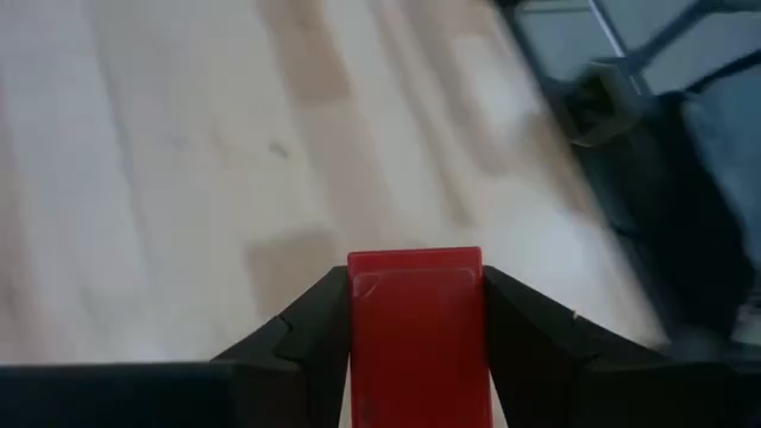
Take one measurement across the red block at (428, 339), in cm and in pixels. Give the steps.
True size ≈ 3.1 cm
Endpoints: (353, 342), (483, 337)
Size in the image = √((483 - 353)² + (342 - 337)²) = 130 px
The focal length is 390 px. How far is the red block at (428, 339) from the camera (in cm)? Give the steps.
Depth = focal length × true size / size in the image = 390 × 3.1 / 130 = 9.3 cm
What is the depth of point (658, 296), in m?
0.268
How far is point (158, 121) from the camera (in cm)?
20.5
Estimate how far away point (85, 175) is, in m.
0.187
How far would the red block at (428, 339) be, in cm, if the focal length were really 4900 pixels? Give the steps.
Depth = focal length × true size / size in the image = 4900 × 3.1 / 130 = 116.8 cm
